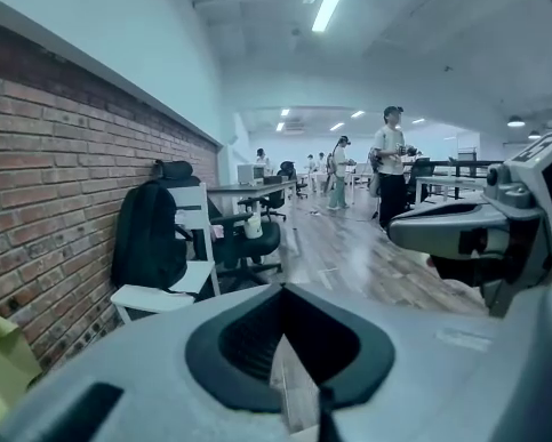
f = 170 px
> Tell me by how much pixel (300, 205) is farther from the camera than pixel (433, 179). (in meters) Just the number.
2.68
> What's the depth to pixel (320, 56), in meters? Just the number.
2.32
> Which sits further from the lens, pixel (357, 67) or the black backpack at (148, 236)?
pixel (357, 67)
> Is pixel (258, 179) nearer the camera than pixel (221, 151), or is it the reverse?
pixel (258, 179)
